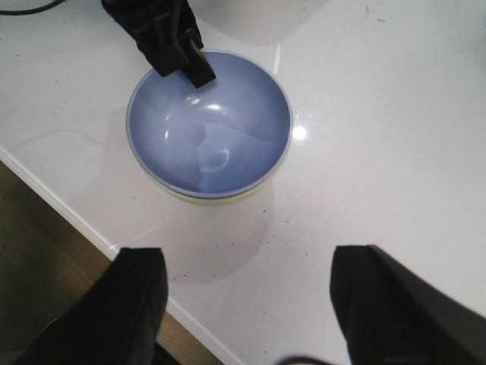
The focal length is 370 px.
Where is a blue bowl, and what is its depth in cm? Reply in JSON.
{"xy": [209, 141], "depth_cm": 36.1}
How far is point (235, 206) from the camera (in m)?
0.35
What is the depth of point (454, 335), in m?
0.07
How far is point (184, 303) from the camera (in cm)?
31.3
